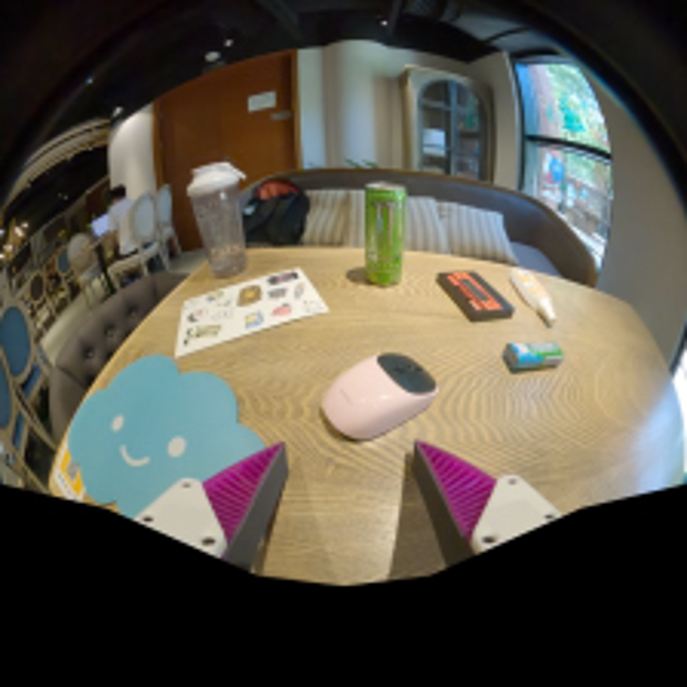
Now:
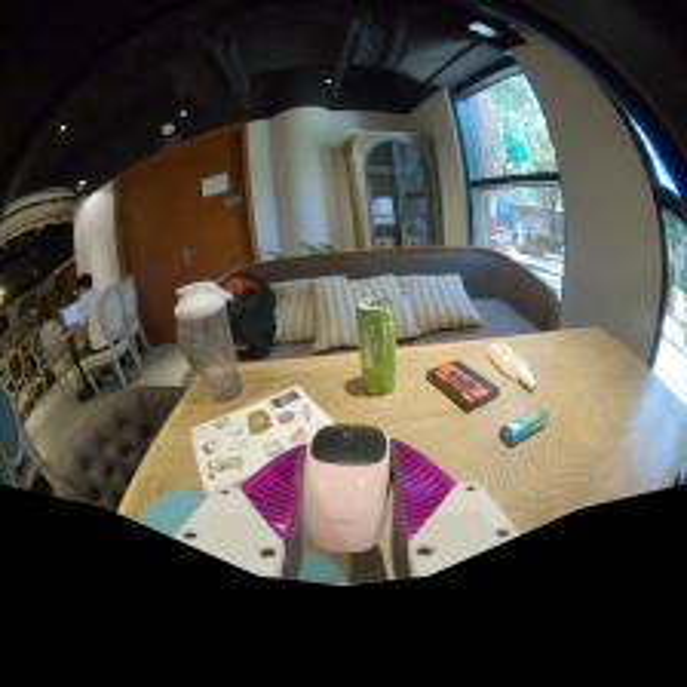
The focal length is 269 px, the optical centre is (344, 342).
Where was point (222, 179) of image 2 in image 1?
[269, 96]
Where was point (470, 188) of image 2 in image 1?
[525, 141]
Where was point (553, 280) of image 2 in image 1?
[594, 251]
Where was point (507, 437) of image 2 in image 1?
[511, 358]
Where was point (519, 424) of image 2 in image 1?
[529, 349]
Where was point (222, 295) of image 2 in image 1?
[235, 174]
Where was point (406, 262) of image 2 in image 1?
[448, 189]
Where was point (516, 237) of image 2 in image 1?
[565, 199]
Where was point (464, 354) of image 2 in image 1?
[485, 270]
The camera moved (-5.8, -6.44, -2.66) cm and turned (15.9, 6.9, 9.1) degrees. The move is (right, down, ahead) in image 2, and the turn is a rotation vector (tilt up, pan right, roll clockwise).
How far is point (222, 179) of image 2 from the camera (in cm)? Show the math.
In image 1: (269, 96)
Lens distortion: too large to triangulate
Depth ≈ 231.5 cm
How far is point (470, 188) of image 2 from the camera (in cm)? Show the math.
In image 1: (525, 141)
Lens distortion: too large to triangulate
Depth ≈ 187.4 cm
